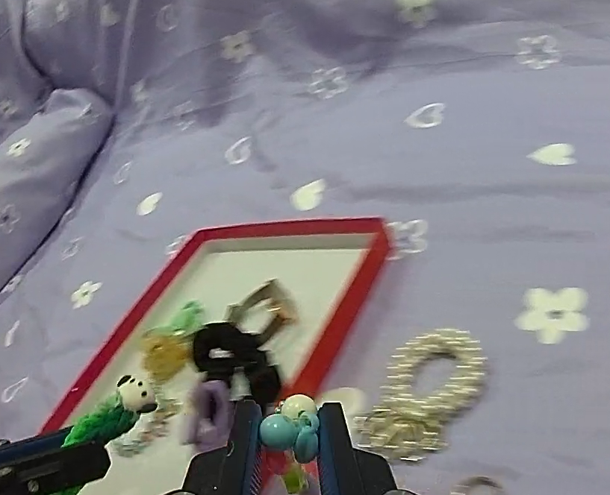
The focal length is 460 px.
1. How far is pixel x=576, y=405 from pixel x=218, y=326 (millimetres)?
It's about 236 mm.
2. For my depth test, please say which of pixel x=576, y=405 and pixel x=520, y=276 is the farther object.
Pixel x=520, y=276 is the farther one.
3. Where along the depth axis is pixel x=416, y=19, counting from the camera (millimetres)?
It's roughly 459 mm from the lens.
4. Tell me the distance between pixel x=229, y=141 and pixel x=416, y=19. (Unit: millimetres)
About 279 mm.
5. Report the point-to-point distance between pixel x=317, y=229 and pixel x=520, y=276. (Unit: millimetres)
Roughly 173 mm.
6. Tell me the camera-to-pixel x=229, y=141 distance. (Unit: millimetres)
The depth is 581 mm.
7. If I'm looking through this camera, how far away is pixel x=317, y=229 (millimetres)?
The camera is 383 mm from pixel x=317, y=229.
